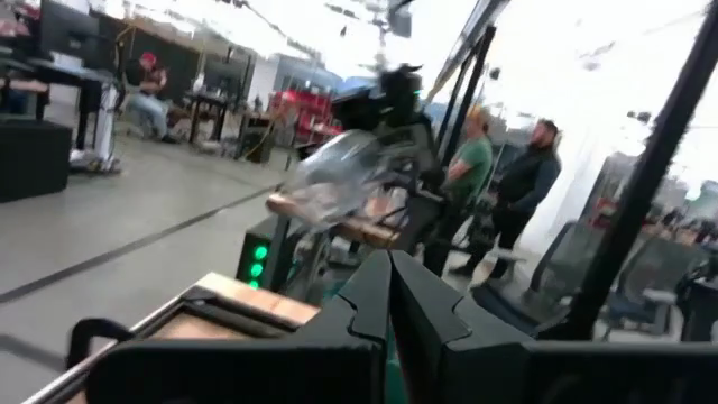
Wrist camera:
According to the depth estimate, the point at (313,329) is 6 centimetres from the camera.
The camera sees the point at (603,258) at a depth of 60 centimetres.
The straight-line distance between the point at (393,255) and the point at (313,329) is 4 centimetres.
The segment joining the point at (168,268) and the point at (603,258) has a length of 253 centimetres.
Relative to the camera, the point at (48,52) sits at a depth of 318 centimetres.
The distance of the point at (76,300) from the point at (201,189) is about 244 centimetres.
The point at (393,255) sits 10 centimetres from the camera.
